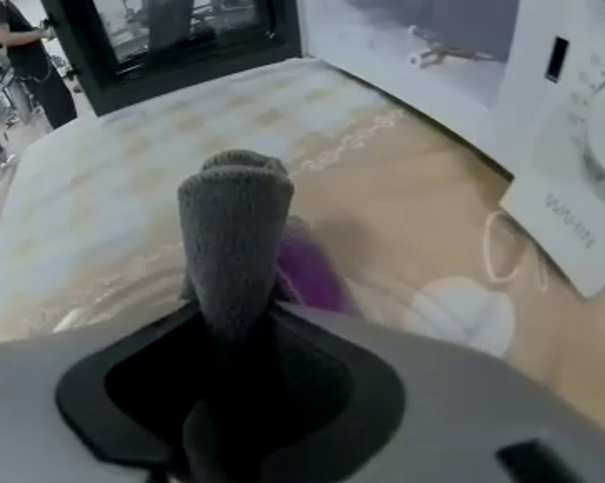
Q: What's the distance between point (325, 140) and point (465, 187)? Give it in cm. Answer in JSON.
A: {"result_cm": 12.0}
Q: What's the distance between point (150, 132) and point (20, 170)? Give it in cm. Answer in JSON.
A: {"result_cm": 25.1}
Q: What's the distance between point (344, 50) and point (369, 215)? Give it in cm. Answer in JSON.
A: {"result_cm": 24.5}
